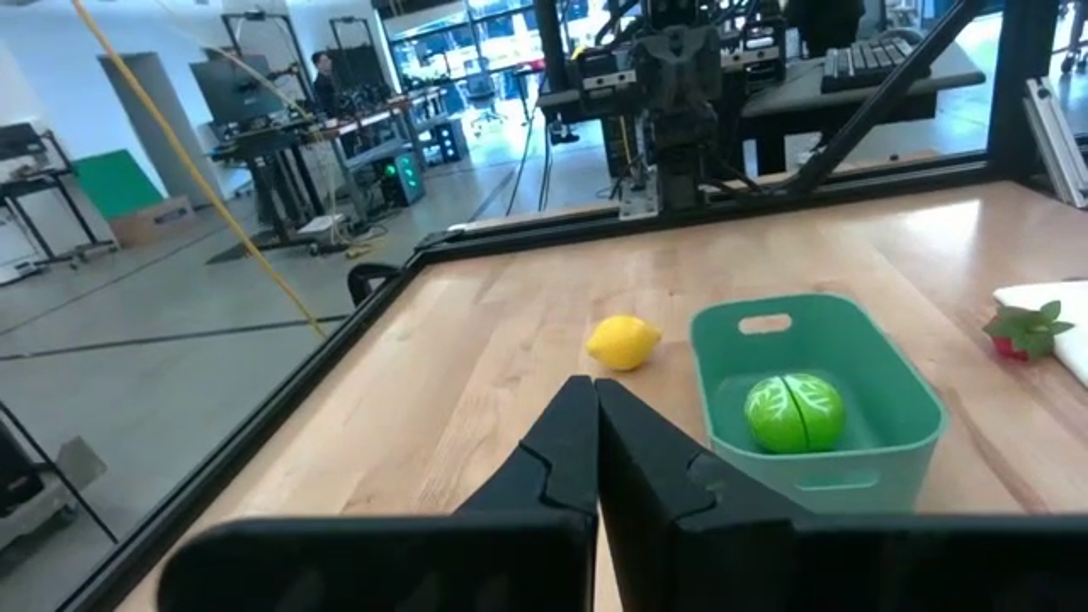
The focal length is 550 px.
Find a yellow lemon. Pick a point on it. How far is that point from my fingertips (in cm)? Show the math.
Where the fingertips would meet: pixel (599, 407), depth ≈ 11.0 cm
Yellow lemon: pixel (624, 339), depth ≈ 41.6 cm
Forward = object depth - fingertip depth = 41.6 - 11.0 = 30.6 cm
Right of the fingertips ≈ 4.7 cm
Down from the fingertips ≈ 0.2 cm
Total distance = sqrt(forward^2 + right^2 + down^2) = sqrt(30.6^2 + 4.7^2 + 0.2^2) = 31.0 cm
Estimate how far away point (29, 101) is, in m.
4.559
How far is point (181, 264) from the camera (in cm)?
450.5
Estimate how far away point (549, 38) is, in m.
1.142
